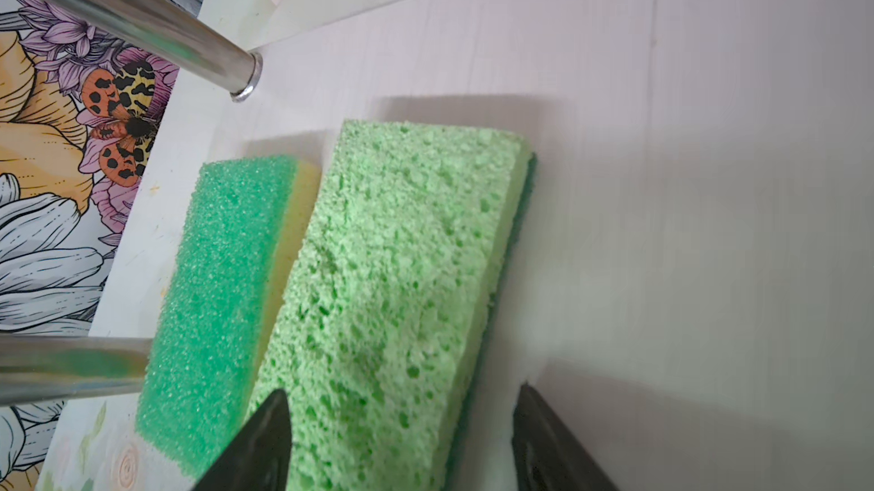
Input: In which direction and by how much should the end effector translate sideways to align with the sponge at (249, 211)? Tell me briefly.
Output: About 6 centimeters left, I think.
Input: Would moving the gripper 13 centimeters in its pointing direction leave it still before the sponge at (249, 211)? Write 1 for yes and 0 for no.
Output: 0
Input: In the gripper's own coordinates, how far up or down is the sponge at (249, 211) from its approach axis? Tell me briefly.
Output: Around 1 centimeter up, I think.
